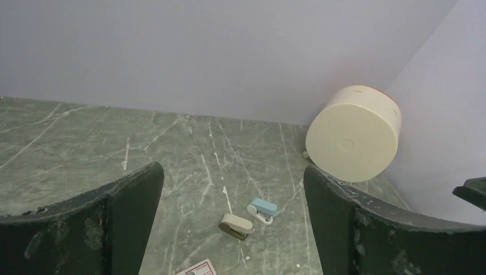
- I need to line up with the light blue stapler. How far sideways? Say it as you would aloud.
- five centimetres to the right
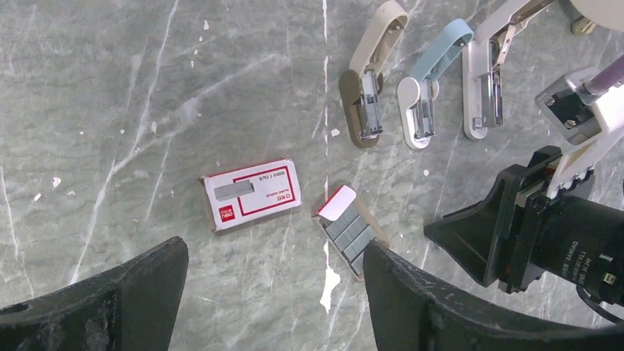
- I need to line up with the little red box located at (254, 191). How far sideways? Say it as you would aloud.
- two centimetres to the left
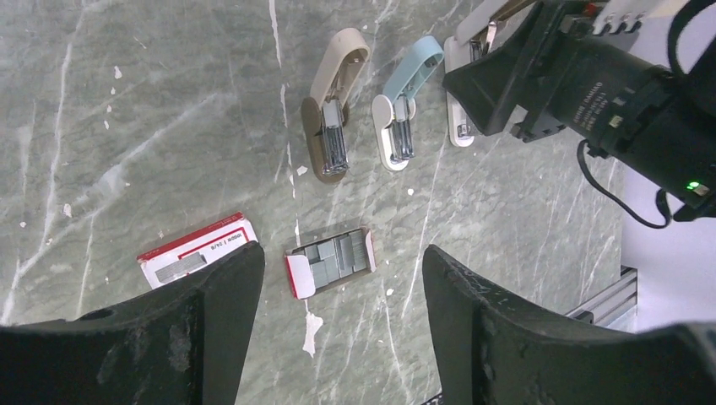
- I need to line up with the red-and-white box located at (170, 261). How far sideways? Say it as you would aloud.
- eleven centimetres to the left
